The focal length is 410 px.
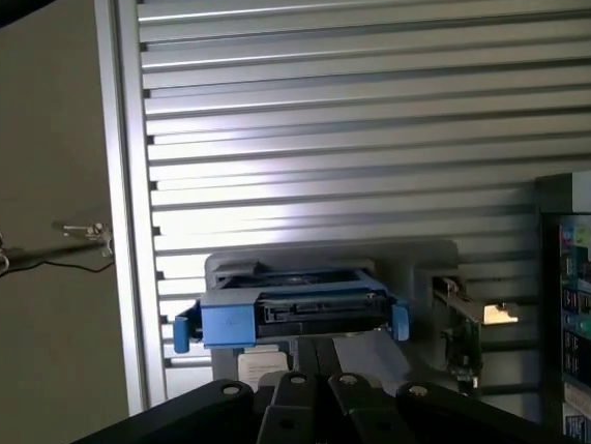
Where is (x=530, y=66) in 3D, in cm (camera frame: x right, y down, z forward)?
(19.9, -13.1, 35.3)

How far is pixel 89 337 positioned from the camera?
1241mm

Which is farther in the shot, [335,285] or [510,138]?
[510,138]

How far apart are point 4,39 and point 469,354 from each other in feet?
5.183

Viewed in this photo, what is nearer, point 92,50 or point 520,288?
point 520,288

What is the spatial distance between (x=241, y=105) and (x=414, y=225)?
18.3 centimetres

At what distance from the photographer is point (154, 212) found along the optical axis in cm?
36.0

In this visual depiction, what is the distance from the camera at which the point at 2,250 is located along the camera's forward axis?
1.834 feet

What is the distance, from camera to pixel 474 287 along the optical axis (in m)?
0.360

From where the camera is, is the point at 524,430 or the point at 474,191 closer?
the point at 524,430

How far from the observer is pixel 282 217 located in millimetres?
358

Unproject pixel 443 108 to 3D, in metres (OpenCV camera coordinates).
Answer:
(0.127, -0.097, 0.355)

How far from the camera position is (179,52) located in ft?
1.174

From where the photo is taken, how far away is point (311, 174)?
14.06 inches

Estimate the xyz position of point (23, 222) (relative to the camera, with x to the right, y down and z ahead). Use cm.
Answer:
(-87.3, 0.0, 126.7)

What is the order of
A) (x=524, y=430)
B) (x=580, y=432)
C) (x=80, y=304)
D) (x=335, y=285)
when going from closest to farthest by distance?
(x=524, y=430) < (x=335, y=285) < (x=580, y=432) < (x=80, y=304)

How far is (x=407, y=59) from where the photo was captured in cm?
35.4

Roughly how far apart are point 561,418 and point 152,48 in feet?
1.563

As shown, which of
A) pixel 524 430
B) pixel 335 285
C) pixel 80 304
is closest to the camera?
pixel 524 430

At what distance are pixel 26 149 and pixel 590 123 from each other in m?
1.438

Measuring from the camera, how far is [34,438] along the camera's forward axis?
1257mm

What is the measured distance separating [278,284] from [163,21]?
0.255 metres

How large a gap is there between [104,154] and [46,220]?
286 millimetres
